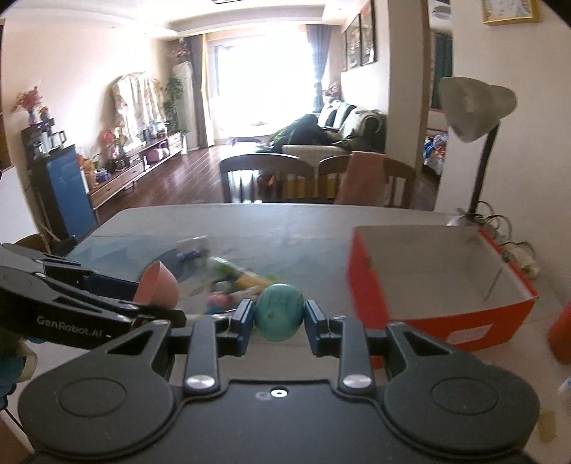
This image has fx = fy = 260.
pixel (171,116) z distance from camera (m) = 4.0
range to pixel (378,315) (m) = 0.3
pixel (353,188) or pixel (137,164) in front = pixel (353,188)
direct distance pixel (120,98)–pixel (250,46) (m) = 2.5
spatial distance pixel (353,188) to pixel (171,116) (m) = 4.1
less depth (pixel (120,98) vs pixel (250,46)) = pixel (120,98)
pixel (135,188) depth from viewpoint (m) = 3.1
